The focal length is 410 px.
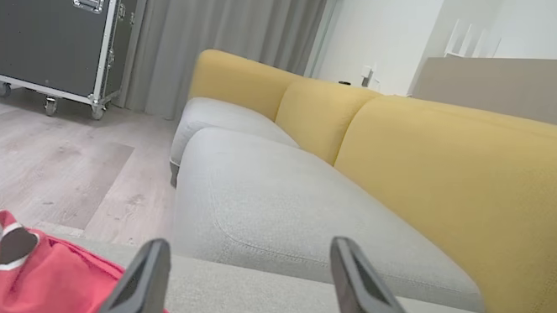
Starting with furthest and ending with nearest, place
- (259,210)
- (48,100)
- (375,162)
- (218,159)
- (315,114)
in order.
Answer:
(48,100) > (315,114) > (375,162) > (218,159) > (259,210)

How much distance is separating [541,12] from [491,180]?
1.19 metres

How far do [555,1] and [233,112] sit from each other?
4.922 ft

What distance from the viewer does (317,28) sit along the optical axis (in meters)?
3.76

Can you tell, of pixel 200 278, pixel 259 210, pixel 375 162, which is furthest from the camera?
pixel 375 162

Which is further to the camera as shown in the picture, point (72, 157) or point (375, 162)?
point (72, 157)

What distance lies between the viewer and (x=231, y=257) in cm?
63.2

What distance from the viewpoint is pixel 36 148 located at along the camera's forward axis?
1.76 m

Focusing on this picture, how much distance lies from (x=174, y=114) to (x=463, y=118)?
280.8cm

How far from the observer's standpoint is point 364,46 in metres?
2.68

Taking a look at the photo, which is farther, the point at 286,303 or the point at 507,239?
the point at 507,239

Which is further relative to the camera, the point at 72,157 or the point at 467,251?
the point at 72,157

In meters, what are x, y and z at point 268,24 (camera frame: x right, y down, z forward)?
(-0.093, -1.098, 3.656)

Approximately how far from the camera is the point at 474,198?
3.172 feet

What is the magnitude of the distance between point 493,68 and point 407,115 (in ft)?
1.33

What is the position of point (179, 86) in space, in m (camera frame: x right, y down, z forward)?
(-0.847, -0.588, 3.568)

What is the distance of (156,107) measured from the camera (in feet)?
11.66

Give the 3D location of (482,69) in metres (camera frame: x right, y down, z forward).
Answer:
(0.742, -0.313, 1.607)

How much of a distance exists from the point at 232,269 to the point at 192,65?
3318 millimetres

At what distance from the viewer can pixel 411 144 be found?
1291 mm

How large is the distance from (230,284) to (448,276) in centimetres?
52.9

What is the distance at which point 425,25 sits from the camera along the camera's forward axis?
2.04 metres

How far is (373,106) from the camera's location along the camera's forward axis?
1.67 metres
